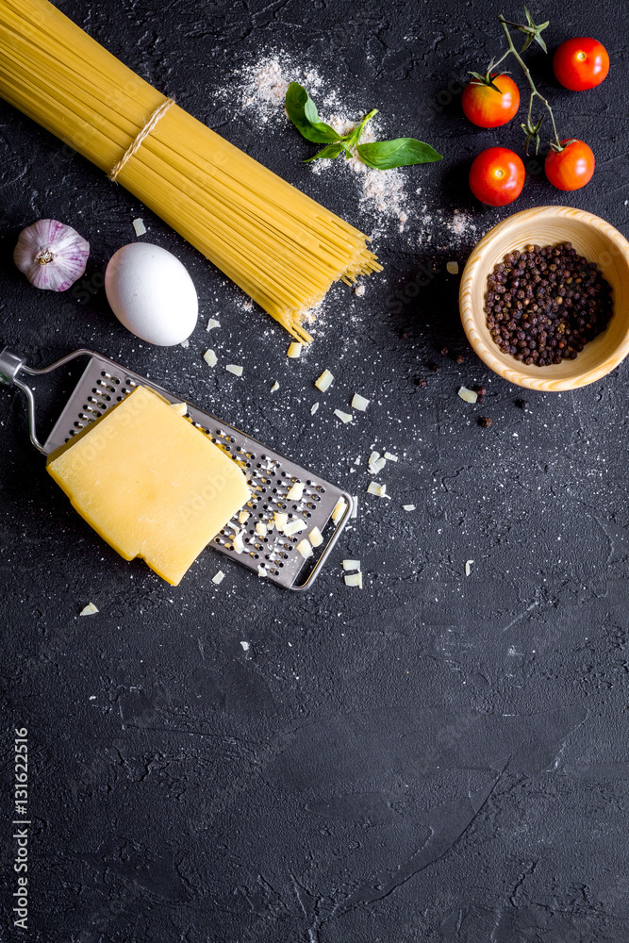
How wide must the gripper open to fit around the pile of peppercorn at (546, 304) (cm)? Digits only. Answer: 6.6
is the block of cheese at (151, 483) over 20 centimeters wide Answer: No.
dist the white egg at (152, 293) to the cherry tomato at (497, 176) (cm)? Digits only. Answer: 19.8
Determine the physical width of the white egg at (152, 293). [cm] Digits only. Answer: 4.4
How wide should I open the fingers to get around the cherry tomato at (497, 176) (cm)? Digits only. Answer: 3.0
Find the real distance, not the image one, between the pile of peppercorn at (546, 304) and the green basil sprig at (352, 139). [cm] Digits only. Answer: 14.0
